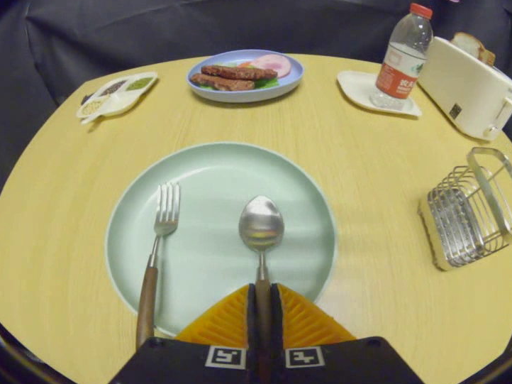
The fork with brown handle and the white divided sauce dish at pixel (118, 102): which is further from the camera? the white divided sauce dish
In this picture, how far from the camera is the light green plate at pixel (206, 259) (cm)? 18.7 centimeters
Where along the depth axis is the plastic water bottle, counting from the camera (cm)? 22.0 centimeters
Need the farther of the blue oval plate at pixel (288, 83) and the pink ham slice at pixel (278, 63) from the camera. the pink ham slice
